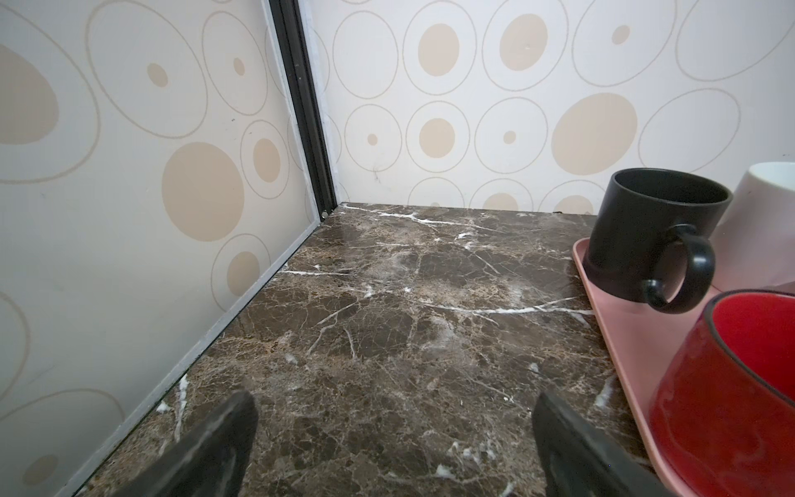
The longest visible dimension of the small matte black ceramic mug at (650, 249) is 12.1 centimetres.
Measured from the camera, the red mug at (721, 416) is 13.7 centimetres away.
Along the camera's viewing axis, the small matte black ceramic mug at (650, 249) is 23.8 centimetres out.
